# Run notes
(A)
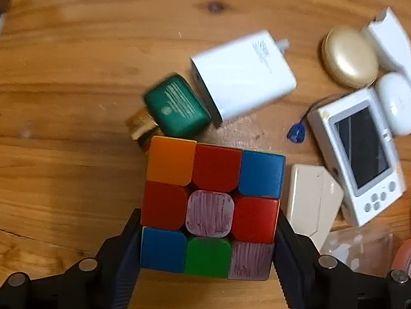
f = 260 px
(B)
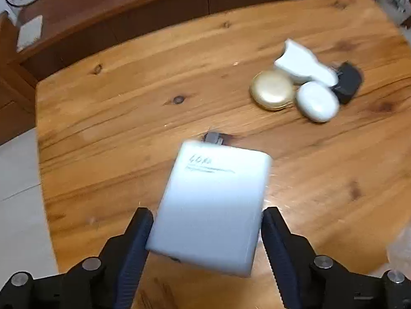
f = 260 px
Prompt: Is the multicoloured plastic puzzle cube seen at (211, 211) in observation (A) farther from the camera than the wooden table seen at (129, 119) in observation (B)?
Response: no

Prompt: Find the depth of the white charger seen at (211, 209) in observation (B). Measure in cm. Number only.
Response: 11

